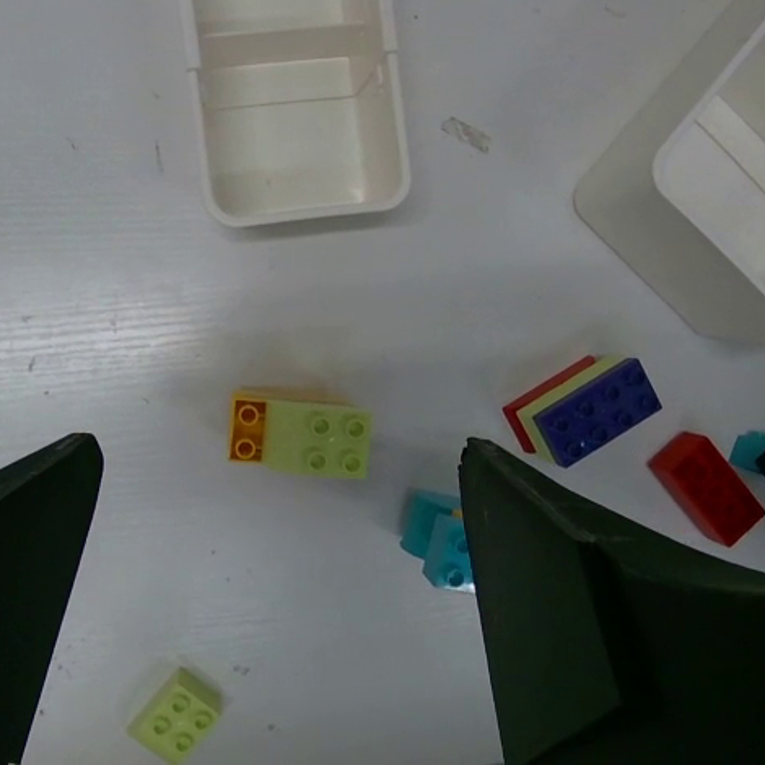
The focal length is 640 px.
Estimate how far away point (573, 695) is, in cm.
8.3
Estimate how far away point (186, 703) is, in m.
0.352
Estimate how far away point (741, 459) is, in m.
0.390
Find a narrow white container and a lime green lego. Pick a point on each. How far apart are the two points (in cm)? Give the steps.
Narrow white container: at (292, 65), depth ≈ 34.9 cm
Lime green lego: at (184, 712), depth ≈ 35.1 cm
Difference in the image plane ≈ 36.1 cm
Depth difference = 35.1 - 34.9 = 0.2 cm
Total distance = √(difference in the image plane² + depth difference²) = √(36.1² + 0.2²) = 36.1 cm
